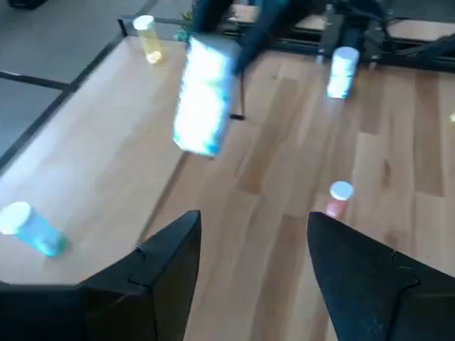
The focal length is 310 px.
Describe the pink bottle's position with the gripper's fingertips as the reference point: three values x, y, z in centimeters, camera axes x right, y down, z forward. [13.2, 0.3, 29.4]
